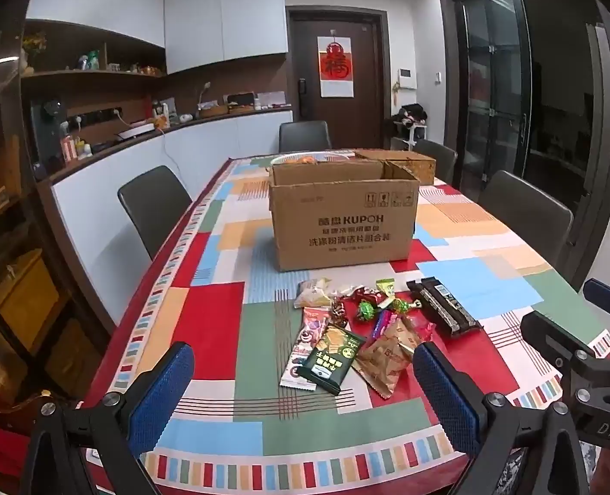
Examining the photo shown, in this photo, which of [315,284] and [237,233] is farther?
[237,233]

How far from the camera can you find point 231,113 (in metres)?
1.978

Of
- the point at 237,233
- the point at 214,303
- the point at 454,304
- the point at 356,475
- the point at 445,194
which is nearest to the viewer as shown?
the point at 356,475

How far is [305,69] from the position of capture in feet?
7.205

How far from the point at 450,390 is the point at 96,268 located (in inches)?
46.73

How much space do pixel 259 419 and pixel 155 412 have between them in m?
0.203

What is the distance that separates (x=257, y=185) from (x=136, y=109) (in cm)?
184.4

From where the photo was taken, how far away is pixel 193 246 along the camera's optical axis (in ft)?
1.804

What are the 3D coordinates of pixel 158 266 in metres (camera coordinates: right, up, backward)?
(-0.298, -0.035, -0.483)

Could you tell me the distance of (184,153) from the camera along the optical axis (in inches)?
74.24

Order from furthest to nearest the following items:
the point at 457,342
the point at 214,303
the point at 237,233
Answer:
1. the point at 237,233
2. the point at 214,303
3. the point at 457,342

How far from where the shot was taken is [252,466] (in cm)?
18.3

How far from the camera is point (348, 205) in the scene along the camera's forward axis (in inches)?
15.33

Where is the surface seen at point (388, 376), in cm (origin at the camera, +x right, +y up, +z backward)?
(8.9, -13.4, -24.6)

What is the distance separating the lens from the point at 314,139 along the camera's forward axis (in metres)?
1.882

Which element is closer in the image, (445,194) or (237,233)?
(237,233)

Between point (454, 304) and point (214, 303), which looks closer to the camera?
point (454, 304)

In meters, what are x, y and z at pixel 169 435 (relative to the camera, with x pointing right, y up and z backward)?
(-0.147, -0.198, -0.204)

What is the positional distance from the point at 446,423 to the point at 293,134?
202.2 centimetres

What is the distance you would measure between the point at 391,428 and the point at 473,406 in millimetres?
203

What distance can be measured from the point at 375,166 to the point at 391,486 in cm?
51.8

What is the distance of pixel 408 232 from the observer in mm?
423

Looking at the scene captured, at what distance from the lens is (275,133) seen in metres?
2.080
